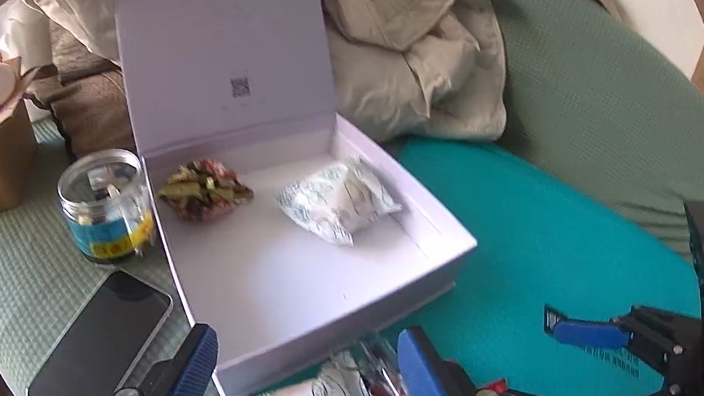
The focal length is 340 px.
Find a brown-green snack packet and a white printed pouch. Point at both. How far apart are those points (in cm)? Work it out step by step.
Brown-green snack packet: at (205, 192), depth ≈ 29.3 cm
White printed pouch: at (338, 201), depth ≈ 30.3 cm
Gap in the image plane ≈ 11.8 cm
Depth gap = 30.3 - 29.3 = 1.0 cm
Straight-line distance = √(gap in the image plane² + depth gap²) = √(11.8² + 1.0²) = 11.8 cm
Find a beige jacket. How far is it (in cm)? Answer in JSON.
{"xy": [403, 34], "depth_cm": 40.1}
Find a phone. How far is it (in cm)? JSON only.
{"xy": [102, 340], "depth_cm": 22.4}
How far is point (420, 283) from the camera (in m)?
0.254
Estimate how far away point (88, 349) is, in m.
0.216
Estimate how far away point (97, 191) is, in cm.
27.7
